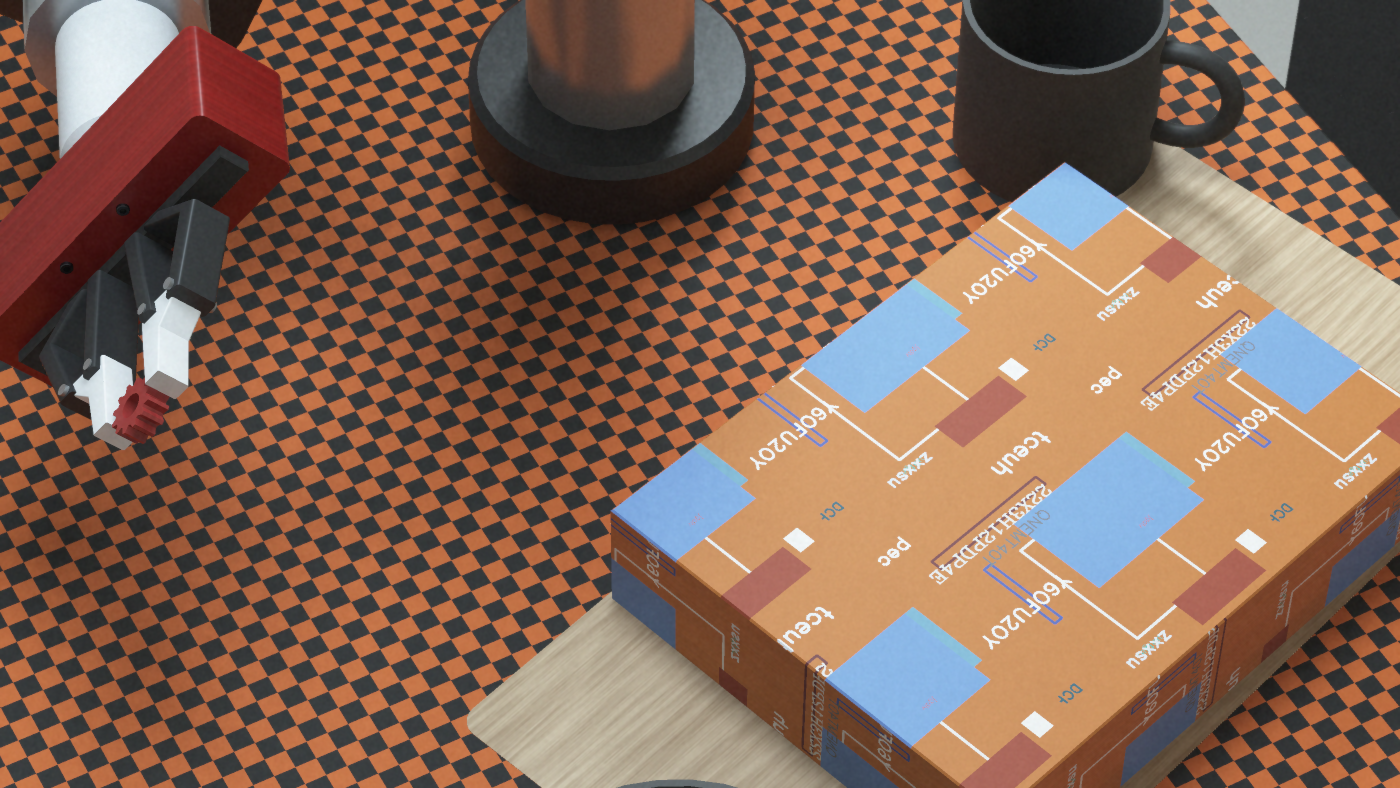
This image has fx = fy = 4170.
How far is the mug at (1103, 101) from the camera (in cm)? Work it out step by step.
True size ≈ 12.1 cm
Edge pixels: (955, 101), (1244, 101)
Size in pixels = 1244 − 955 = 289 px
Depth = focal length × true size ÷ size in pixels = 4170 × 12.1 ÷ 289 = 174.6 cm
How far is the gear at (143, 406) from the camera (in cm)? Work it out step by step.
True size ≈ 2.0 cm
Edge pixels: (124, 436), (155, 389)
Size in pixels = √((155 − 124)² + (436 − 389)²) = 56 px
Depth = focal length × true size ÷ size in pixels = 4170 × 2.0 ÷ 56 = 148.9 cm
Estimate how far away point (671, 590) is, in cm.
158.6
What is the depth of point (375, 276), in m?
1.738
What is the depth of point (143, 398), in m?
1.453
